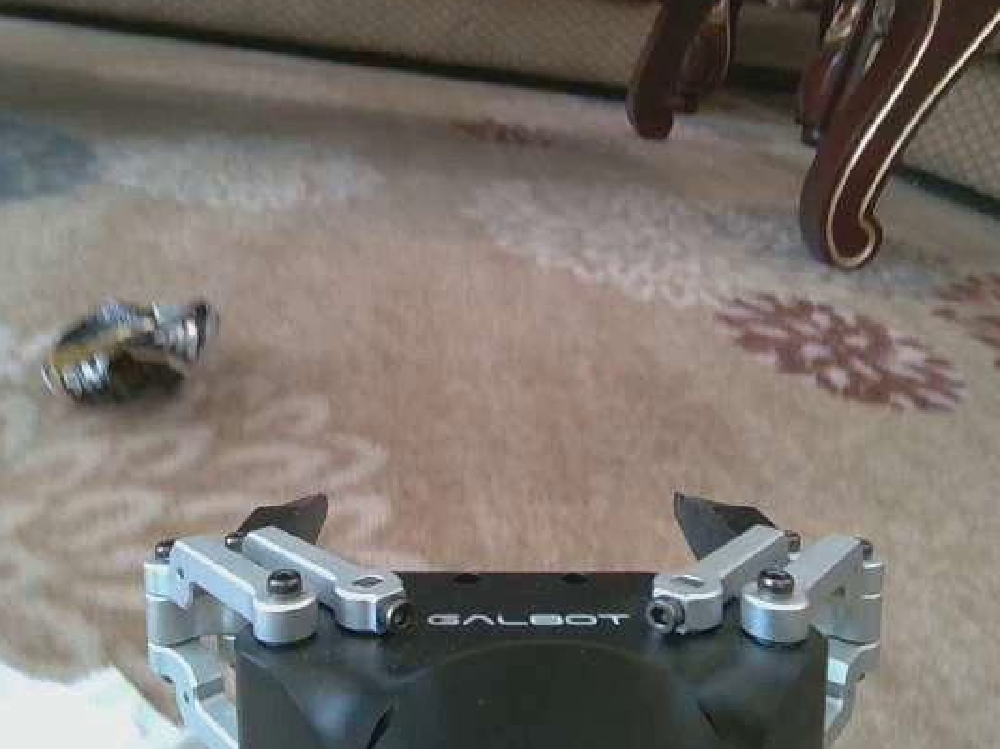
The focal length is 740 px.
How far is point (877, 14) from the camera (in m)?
1.50
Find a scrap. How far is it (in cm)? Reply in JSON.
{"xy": [126, 352], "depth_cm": 39.0}
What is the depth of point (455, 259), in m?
0.71
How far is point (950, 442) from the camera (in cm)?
52.3
